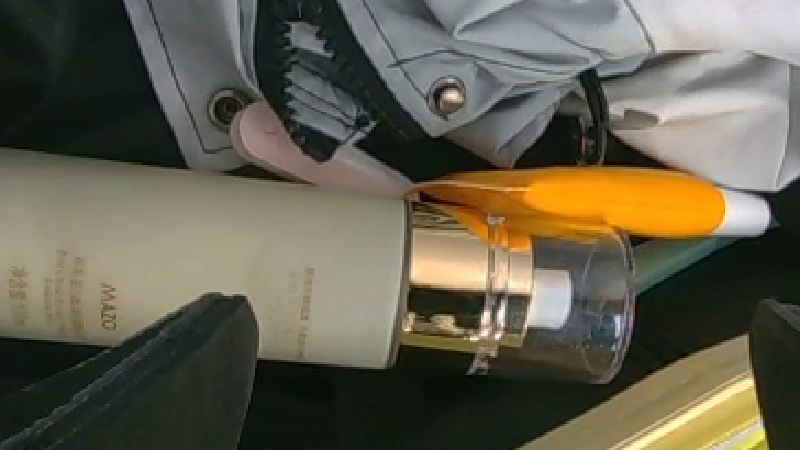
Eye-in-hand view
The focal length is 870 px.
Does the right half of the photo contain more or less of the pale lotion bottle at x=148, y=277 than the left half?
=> less
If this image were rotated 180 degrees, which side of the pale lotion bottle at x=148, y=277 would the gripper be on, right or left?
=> left
